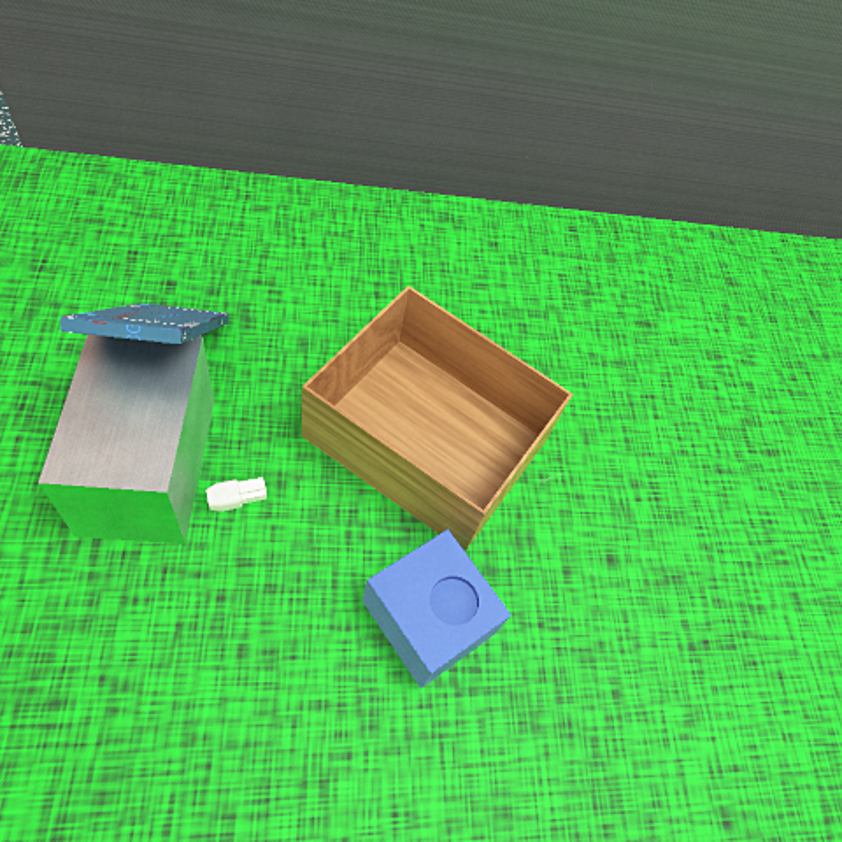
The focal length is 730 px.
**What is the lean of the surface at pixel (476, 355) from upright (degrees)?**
0°

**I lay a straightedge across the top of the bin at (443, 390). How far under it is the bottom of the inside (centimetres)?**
5.7 centimetres

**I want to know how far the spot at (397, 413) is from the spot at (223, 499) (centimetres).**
12.7 centimetres

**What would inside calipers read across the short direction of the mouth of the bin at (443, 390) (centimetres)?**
10.2 centimetres

